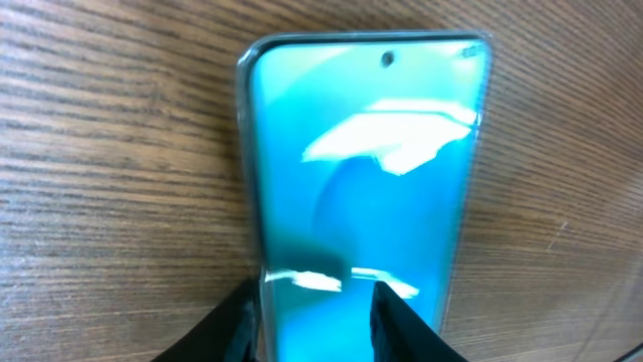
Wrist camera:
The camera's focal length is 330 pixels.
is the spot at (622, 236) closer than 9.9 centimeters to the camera nope
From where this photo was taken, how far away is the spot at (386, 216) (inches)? 4 inches.
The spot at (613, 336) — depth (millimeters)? 273 millimeters.
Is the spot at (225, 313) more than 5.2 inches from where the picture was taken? nope
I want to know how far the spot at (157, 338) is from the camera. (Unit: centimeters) Close to 9 centimeters.
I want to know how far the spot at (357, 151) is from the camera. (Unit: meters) Around 0.08 meters.
